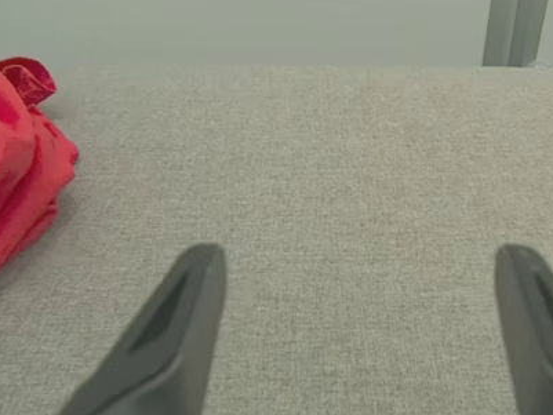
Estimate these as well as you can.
the surface at (x=450, y=219) depth (from camera) (cm) = 30.1
the surface at (x=229, y=80) depth (from camera) (cm) = 45.1
the surface at (x=18, y=375) depth (from camera) (cm) = 24.4
